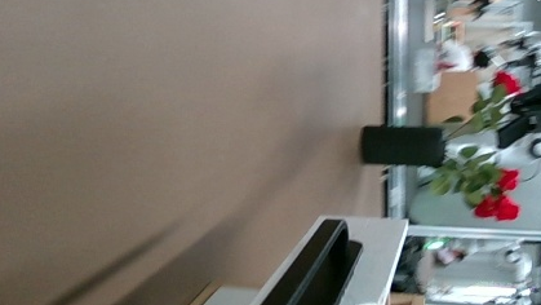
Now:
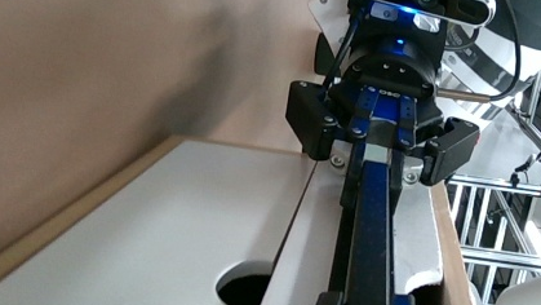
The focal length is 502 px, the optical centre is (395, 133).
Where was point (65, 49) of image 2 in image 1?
[115, 259]
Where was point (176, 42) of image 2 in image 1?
[206, 210]
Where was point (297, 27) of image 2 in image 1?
[333, 136]
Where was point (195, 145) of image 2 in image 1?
[225, 289]
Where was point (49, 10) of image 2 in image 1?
[102, 240]
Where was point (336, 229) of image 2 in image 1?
out of view
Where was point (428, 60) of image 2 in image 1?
moved
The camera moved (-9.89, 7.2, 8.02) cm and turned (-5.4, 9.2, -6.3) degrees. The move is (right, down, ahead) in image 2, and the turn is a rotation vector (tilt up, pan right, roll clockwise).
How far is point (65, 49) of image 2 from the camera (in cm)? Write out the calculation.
Same point in image 1: (115, 259)
Lens distortion: small
Without the rotation = (115, 259) rotated by (5.4, -9.2, 6.3) degrees = (-7, 182)
Shift in y = 182 - 49 = 133 px
Pixels from centre = 182 - 133 = 49 px
Depth = (focal length * move down - pixels from centre * move ahead) / shift = (502 * 7.2 - 49 * 8.02) / 133 = (3614.4 - 392.98) / 133 = 3221.42 / 133 = 24.2 cm
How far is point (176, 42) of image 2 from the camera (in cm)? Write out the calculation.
Same point in image 1: (206, 210)
Lens distortion: small
Without the rotation = (206, 210) rotated by (5.4, -9.2, 6.3) degrees = (104, 139)
Shift in y = 139 - 42 = 97 px
Pixels from centre = 139 - 133 = 6 px
Depth = (focal length * move down - pixels from centre * move ahead) / shift = (502 * 7.2 - 6 * 8.02) / 97 = (3614.4 - 48.12) / 97 = 3566.28 / 97 = 36.8 cm
